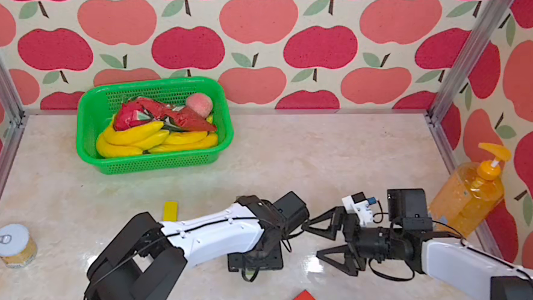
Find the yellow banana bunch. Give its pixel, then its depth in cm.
(141, 139), 106.4 cm
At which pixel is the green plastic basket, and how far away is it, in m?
(99, 101), 1.153 m
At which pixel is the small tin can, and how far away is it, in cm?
(13, 243), 91.8 cm
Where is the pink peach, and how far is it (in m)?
(202, 102), 1.156 m
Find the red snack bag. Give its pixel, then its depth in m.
(143, 111), 1.101 m
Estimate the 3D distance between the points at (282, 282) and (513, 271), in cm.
46.7
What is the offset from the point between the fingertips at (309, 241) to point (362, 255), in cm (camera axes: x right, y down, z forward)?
7.9, 1.2, -7.5
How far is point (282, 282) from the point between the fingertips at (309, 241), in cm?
11.2
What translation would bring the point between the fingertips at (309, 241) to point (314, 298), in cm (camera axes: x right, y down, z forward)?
0.9, 11.5, 0.2
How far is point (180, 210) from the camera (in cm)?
103.3
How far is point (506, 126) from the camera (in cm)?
99.1
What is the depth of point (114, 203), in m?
1.055
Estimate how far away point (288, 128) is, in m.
1.206
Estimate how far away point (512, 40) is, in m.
0.973
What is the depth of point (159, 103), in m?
1.100
